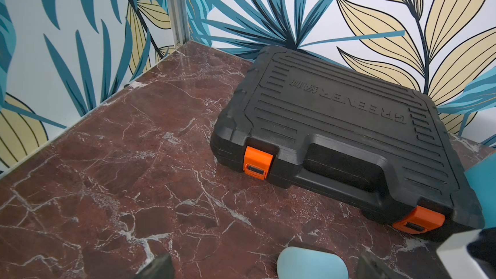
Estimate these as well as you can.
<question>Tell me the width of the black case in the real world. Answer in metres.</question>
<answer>My estimate is 0.348 m.</answer>
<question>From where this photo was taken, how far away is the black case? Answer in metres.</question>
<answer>Depth: 0.281 m.</answer>
